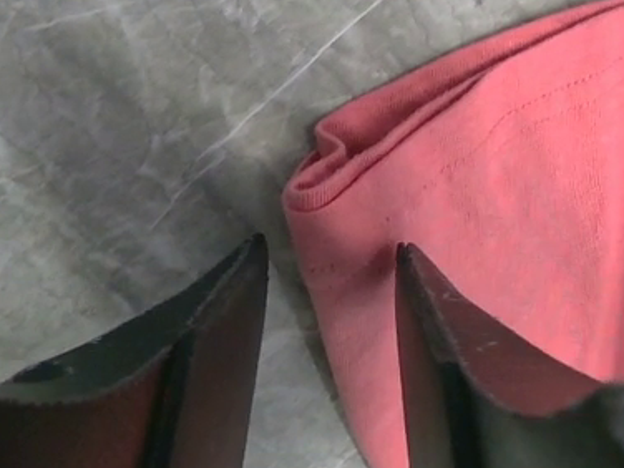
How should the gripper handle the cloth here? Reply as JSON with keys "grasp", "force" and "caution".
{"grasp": "pinch the folded edge between the two fingers", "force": "light to moderate, the material is soft", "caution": "layers can slip apart, so check that all of them are held before lifting"}
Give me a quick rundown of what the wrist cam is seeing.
A piece of soft, folded fabric lies on a flat surface, with its layered edge and a corner in view. Two dark gripper fingers reach in from the bottom, one over the cloth and the other beside its edge. There's a pale streak on the surface, and no other objects are visible.
Which is farther away in this picture, the spot at column 175, row 224 or the spot at column 465, row 374?
the spot at column 175, row 224
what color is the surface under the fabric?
Mottled grey
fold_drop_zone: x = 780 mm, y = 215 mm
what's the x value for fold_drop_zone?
780 mm
What's the range from the camera to the spot at column 585, row 14?
about 15.6 centimeters
Camera-to-red shirt at column 623, row 191 range?
about 18.3 centimeters
If I drew a straight line from the spot at column 384, row 417 to the red shirt at column 623, row 191, how long would it be?
about 9.4 centimeters
